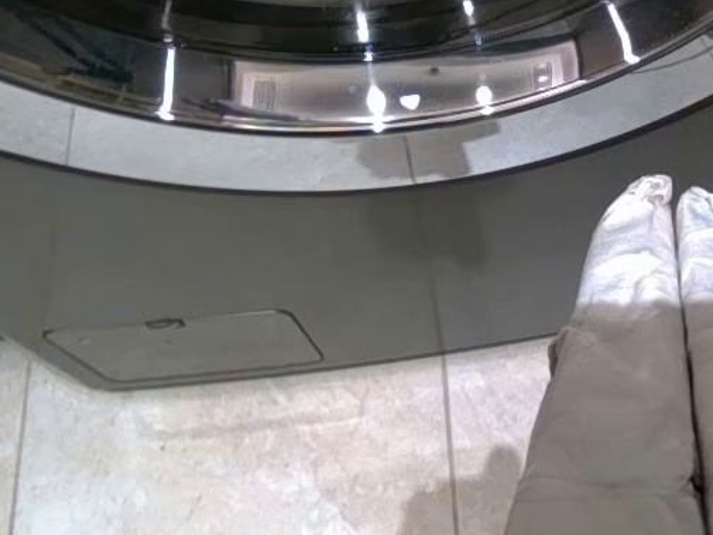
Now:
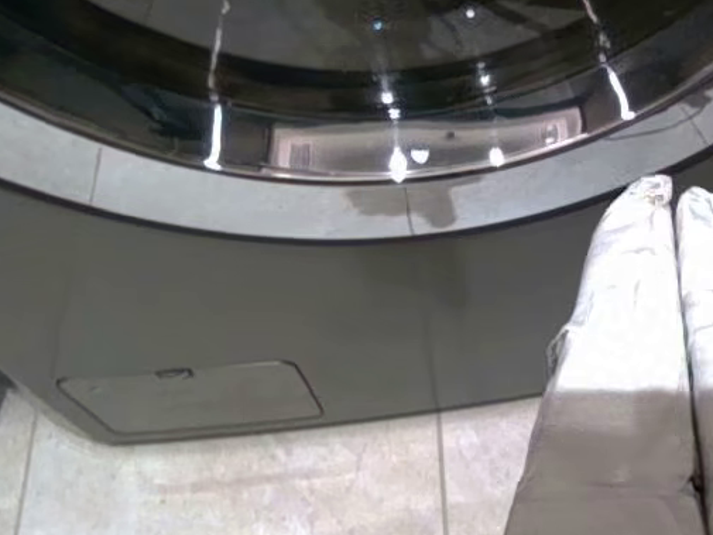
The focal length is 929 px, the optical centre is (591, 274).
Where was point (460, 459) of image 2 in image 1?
[466, 402]
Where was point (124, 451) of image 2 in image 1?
[122, 396]
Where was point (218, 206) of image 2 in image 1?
[204, 161]
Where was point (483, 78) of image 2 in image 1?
[470, 9]
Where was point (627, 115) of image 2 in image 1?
[633, 55]
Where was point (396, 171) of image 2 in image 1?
[380, 117]
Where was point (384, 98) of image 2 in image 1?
[368, 39]
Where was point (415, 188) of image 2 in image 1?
[415, 136]
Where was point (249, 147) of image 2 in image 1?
[220, 97]
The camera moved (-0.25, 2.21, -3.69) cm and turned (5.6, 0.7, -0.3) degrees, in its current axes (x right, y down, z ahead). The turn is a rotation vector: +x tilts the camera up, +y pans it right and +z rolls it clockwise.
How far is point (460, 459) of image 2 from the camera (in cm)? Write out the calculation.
Match in image 1: (466, 402)
Lens distortion: small
With the camera's turn undone = (466, 402) rotated by (-5.6, -0.7, 0.3) degrees = (451, 496)
Disparity in y = 496 - 459 = 37 px
Pixels from centre = 496 - 274 = 222 px
Depth = (focal length * move down - pixels from centre * move ahead) / disparity = (929 * 2.21 - 222 * (-3.69)) / 37 = (2053.09 - (-819.18)) / 37 = 2872.27 / 37 = 77.6 cm
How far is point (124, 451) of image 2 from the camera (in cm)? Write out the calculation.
Match in image 1: (122, 396)
Lens distortion: small
With the camera's turn undone = (122, 396) rotated by (-5.6, -0.7, 0.3) degrees = (98, 488)
Disparity in y = 488 - 451 = 37 px
Pixels from centre = 488 - 274 = 214 px
Depth = (focal length * move down - pixels from centre * move ahead) / disparity = (929 * 2.21 - 214 * (-3.69)) / 37 = (2053.09 - (-789.66)) / 37 = 2842.75 / 37 = 76.8 cm
